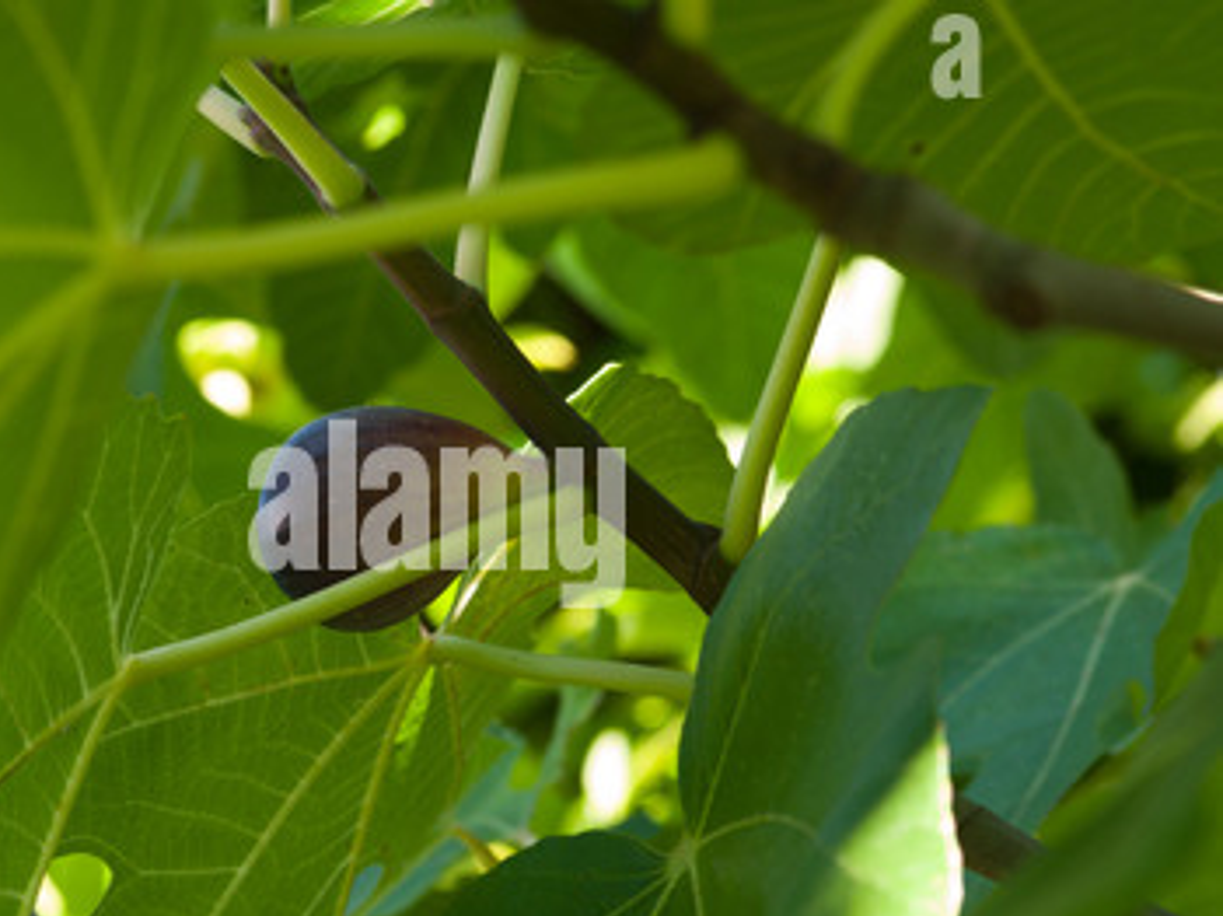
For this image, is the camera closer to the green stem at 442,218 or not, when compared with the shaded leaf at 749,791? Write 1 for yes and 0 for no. 1
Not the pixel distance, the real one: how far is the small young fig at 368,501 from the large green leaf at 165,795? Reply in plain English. About 7.2cm, straight-line.
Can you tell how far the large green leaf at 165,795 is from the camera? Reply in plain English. The camera is 54.3cm from the large green leaf at 165,795.
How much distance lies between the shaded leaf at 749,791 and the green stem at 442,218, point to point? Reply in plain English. Looks like 12.1cm.
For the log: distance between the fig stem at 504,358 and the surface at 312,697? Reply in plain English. It's about 9.7cm.
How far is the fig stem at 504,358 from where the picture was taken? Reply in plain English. It's roughly 48.6cm from the lens.
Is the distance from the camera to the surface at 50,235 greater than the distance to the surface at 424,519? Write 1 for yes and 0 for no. 0
